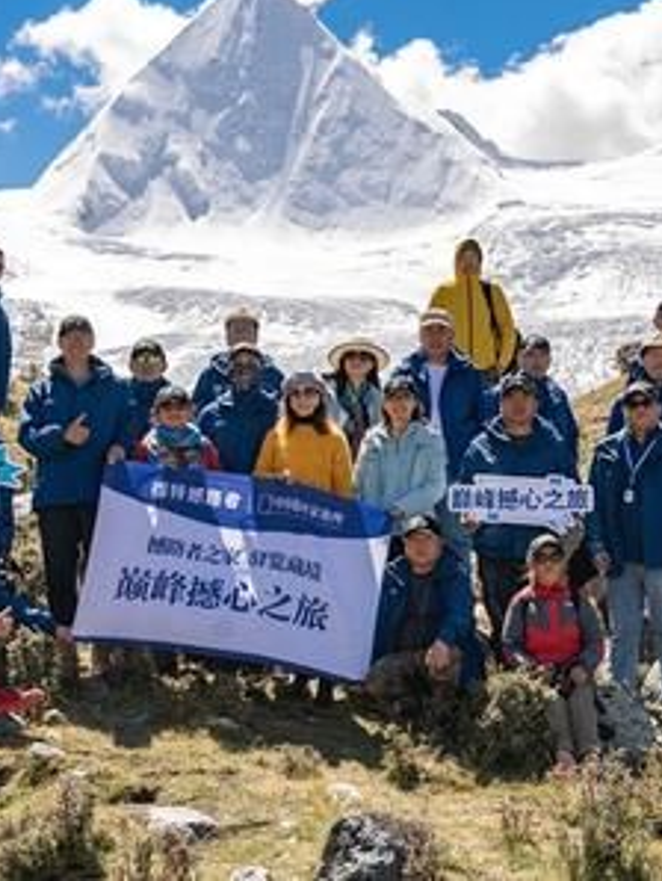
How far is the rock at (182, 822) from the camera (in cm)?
800.0
